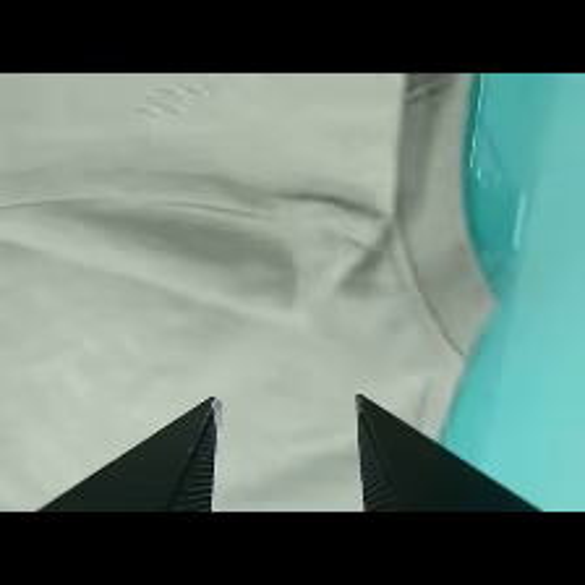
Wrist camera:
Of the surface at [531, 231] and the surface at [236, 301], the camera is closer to the surface at [531, 231].
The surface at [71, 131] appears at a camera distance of 23.9cm.
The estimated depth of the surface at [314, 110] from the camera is 21.7cm.
